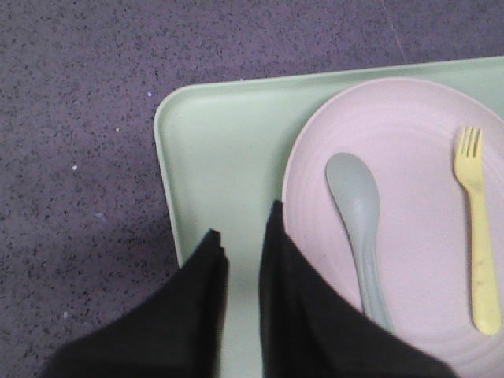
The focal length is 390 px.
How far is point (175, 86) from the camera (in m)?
0.29
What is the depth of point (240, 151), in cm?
27.7
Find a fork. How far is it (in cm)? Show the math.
Position in the image: (485, 306)
Edges: (466, 127), (486, 334)
Size in pixels = sqrt((486 - 466)^2 + (334 - 127)^2) = 208 px
Actual size: about 15.8 cm
Distance from the camera = focal length * actual size / size in pixels = 390 * 15.8 / 208 = 29.6 cm
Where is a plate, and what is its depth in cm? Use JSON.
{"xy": [402, 124], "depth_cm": 31.2}
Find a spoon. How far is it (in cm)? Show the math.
Position in the image: (350, 180)
Edges: (343, 152), (392, 328)
Size in pixels = sqrt((392 - 343)^2 + (328 - 152)^2) = 183 px
Actual size: about 12.5 cm
Distance from the camera = focal length * actual size / size in pixels = 390 * 12.5 / 183 = 26.6 cm
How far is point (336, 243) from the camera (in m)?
0.27
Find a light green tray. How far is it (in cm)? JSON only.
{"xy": [224, 135], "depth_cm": 27.8}
